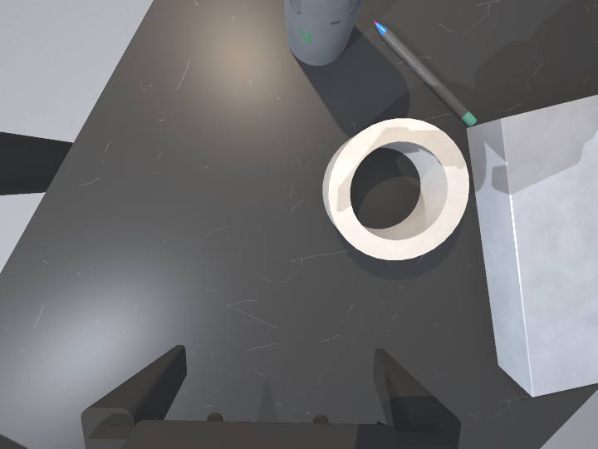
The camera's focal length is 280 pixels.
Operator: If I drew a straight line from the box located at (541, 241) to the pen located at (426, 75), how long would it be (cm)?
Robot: approximately 16.7 centimetres
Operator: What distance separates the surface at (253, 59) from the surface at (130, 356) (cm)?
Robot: approximately 31.2 centimetres
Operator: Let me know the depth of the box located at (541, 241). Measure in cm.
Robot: approximately 23.1 centimetres
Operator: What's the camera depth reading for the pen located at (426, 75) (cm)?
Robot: approximately 24.4 centimetres
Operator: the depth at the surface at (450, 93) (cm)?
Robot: approximately 24.7 centimetres
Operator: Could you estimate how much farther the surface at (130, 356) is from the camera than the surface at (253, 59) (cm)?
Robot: approximately 4.6 centimetres
